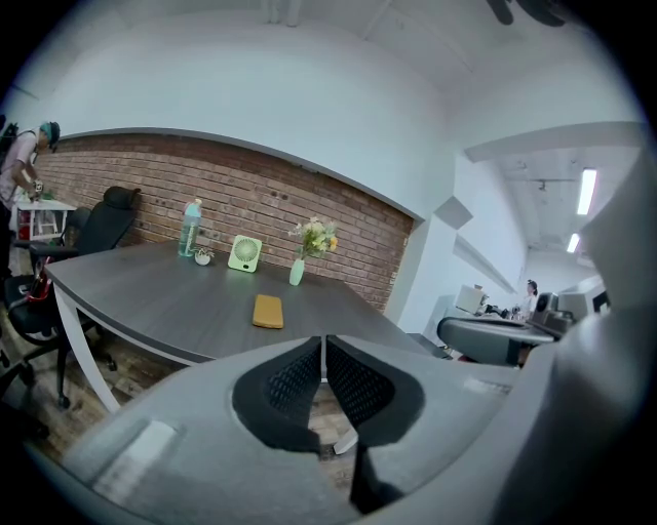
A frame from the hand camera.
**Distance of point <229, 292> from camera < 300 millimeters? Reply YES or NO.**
NO.

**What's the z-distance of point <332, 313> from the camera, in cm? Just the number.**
55.4

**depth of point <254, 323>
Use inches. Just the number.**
13.3

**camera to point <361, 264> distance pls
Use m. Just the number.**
1.186

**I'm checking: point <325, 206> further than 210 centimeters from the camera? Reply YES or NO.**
NO.

